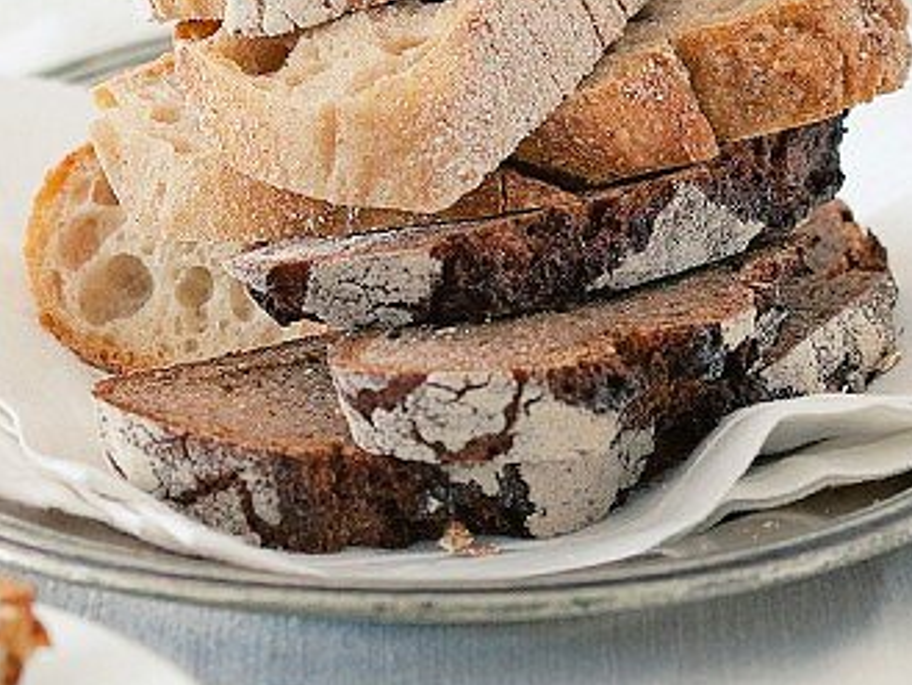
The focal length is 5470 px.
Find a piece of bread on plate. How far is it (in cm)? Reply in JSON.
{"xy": [550, 242], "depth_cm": 91.7}
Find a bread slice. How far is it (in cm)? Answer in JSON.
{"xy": [494, 409], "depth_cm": 87.5}
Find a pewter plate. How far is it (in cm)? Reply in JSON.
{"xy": [79, 550], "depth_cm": 85.3}
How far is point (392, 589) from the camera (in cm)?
85.1
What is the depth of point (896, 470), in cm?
89.4
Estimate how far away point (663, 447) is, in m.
0.90
